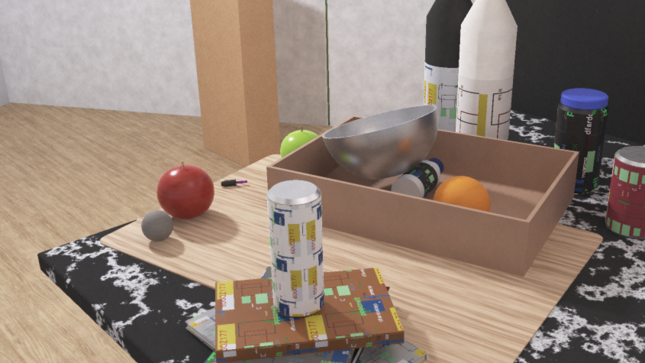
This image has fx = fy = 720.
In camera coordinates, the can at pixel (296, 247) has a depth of 69.8 centimeters.
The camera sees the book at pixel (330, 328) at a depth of 71.7 centimeters.
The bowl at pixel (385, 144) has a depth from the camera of 100.6 centimeters.
